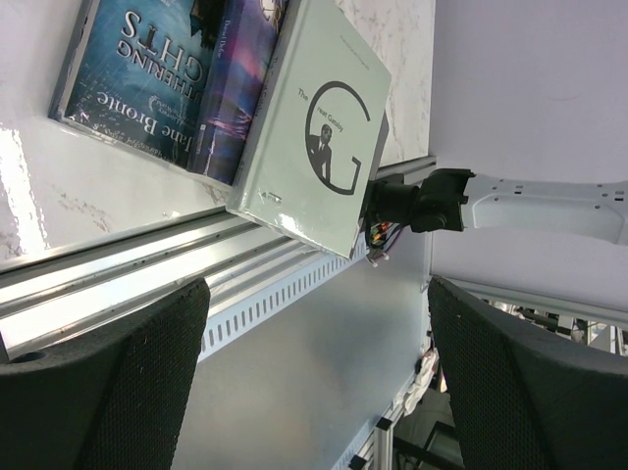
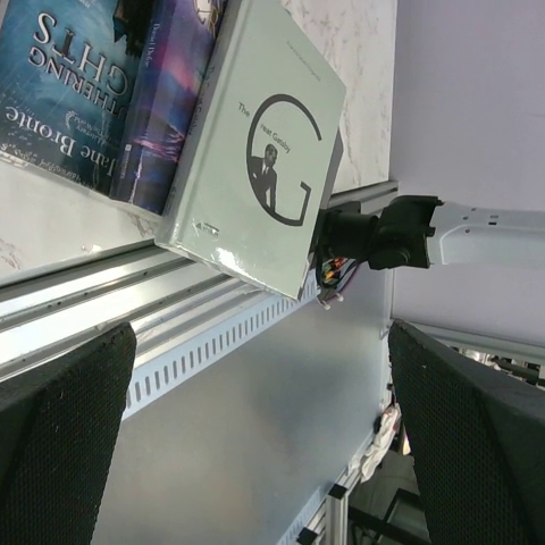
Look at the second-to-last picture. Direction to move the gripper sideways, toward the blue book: left.
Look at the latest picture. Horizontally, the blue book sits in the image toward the left.
